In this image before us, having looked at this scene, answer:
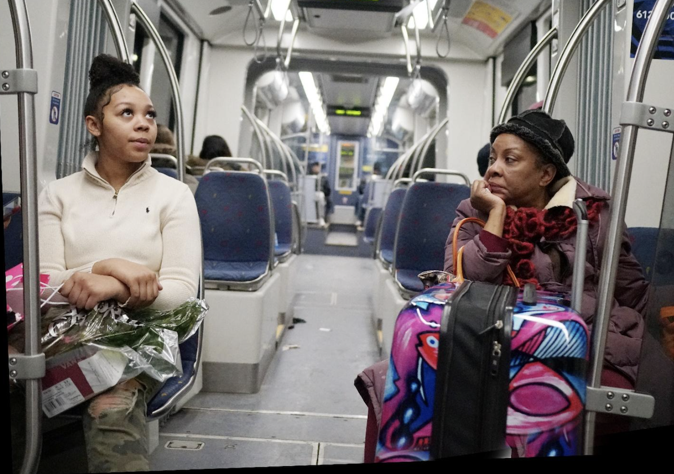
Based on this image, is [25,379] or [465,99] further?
[465,99]

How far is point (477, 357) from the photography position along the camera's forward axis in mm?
1144

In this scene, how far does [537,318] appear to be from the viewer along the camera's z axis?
1.16m

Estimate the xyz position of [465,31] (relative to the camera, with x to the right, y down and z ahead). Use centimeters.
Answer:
(74, -119, 303)

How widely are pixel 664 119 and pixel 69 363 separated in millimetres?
1493

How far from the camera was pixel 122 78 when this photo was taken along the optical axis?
1.40 meters

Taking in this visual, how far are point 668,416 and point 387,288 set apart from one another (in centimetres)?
176

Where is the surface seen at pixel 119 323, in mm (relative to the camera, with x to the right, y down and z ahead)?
(-534, 212, 1283)

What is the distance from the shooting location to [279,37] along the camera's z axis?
3.08 m

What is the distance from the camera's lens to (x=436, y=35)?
12.7ft

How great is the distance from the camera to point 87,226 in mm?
1369

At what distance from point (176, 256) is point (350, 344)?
2220 mm

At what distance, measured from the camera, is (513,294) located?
1.24 metres

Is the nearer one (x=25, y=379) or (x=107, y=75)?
(x=25, y=379)

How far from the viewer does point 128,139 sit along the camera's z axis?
1397mm

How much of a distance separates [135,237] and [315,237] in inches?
351

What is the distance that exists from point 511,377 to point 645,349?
1.46ft

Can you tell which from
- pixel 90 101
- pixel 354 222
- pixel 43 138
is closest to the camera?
pixel 90 101

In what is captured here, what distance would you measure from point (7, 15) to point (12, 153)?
0.37m

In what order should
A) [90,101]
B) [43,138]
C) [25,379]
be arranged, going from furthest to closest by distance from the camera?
[43,138] > [90,101] > [25,379]

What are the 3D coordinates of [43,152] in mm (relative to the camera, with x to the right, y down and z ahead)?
(-941, -269, 1675)

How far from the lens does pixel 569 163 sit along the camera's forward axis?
229 centimetres

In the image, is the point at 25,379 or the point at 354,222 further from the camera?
the point at 354,222
